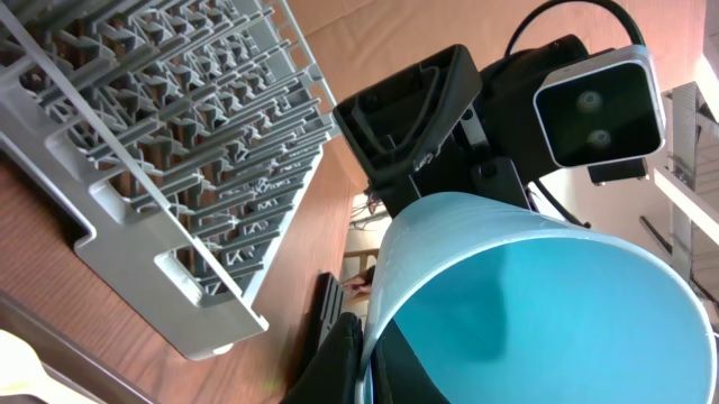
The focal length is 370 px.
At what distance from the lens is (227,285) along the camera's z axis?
0.31 m

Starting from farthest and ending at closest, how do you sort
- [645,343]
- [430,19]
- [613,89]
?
1. [430,19]
2. [613,89]
3. [645,343]

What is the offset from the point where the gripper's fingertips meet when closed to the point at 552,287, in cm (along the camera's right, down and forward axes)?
(6.2, -0.7, 2.1)

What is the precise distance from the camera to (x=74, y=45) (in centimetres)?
33.5

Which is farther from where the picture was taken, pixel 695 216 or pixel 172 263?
pixel 695 216

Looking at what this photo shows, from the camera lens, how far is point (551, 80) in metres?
0.16

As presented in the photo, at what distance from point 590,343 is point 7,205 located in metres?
0.36

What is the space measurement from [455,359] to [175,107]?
0.38m

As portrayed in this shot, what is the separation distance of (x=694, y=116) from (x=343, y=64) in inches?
140.93

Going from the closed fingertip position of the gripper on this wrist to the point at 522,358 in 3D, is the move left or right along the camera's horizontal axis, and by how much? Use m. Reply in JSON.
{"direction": "right", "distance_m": 0.056}

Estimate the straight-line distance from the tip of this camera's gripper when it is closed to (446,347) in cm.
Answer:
5.3

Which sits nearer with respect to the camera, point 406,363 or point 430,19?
point 406,363

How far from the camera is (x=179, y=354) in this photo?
0.35 m

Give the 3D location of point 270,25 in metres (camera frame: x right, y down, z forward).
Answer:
(-0.154, -0.298, 0.608)

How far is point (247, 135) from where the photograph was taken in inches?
21.01

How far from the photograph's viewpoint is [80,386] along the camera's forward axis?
0.27m

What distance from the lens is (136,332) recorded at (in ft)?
1.05

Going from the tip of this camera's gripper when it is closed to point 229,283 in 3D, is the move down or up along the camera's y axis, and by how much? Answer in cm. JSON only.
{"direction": "down", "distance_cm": 3.4}

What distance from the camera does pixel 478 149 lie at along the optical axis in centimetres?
18.4

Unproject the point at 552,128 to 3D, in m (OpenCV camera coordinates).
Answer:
(0.090, -0.035, 0.172)

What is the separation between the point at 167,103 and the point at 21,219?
20.6 cm

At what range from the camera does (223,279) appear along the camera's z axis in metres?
0.30

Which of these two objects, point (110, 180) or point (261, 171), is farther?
point (261, 171)

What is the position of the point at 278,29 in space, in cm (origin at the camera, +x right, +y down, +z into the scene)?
(-14.6, -30.2, 63.1)

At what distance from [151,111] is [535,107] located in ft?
1.26

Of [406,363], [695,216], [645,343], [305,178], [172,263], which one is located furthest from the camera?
[695,216]

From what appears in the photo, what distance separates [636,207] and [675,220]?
1.209 ft
